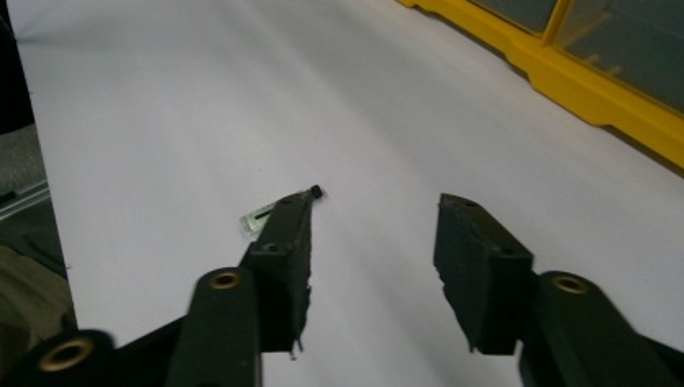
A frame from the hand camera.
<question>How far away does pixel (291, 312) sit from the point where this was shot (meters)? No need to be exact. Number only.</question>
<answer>0.07</answer>
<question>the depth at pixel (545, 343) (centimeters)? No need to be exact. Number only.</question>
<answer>6</answer>
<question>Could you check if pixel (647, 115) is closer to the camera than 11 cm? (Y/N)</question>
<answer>N</answer>
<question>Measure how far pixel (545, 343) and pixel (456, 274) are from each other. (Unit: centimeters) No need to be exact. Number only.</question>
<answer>3</answer>
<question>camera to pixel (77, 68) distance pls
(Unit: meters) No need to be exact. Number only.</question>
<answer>0.34</answer>
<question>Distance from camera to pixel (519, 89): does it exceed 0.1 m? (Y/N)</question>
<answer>Y</answer>
